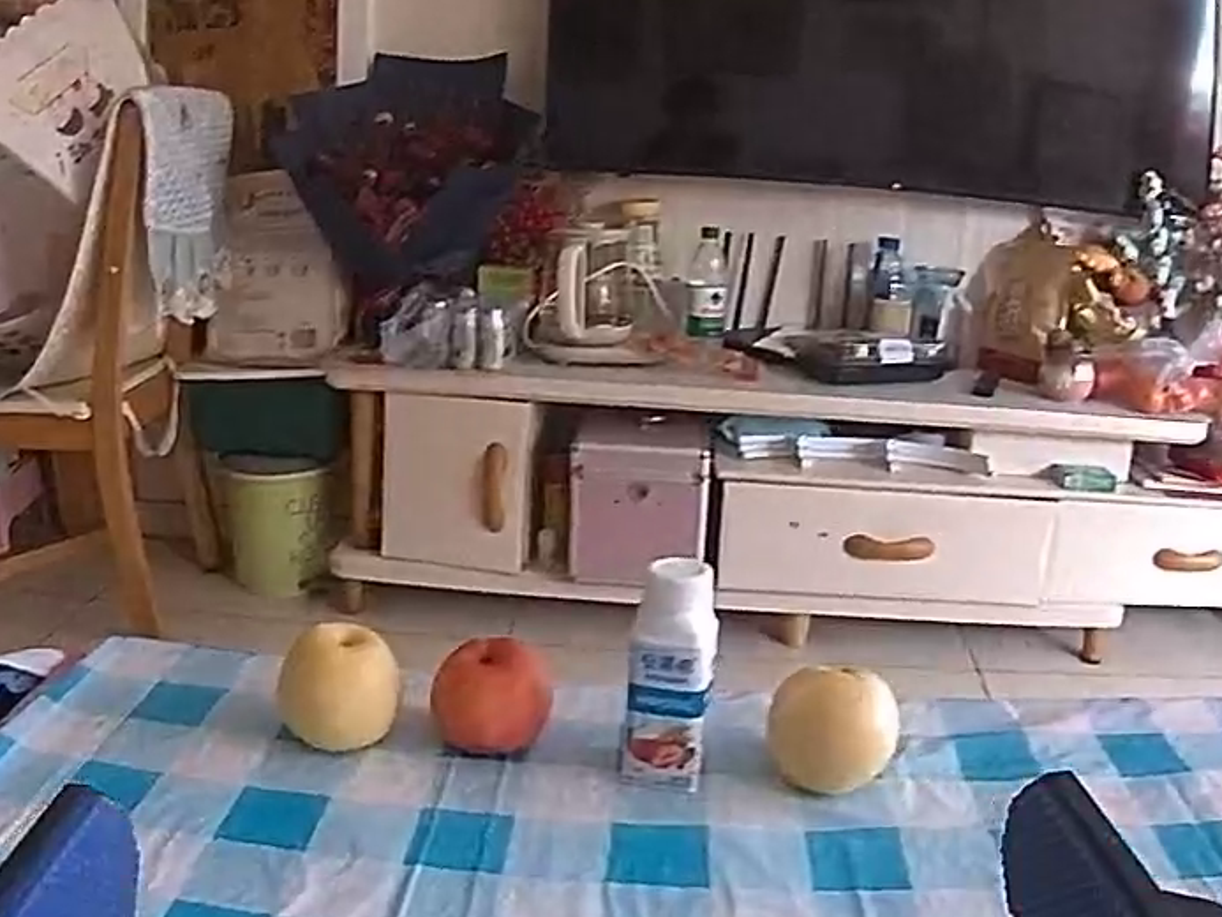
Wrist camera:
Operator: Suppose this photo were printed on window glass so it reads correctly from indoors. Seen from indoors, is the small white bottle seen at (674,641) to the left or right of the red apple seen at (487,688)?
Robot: right
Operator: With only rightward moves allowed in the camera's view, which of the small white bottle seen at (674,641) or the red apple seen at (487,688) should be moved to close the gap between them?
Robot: the red apple
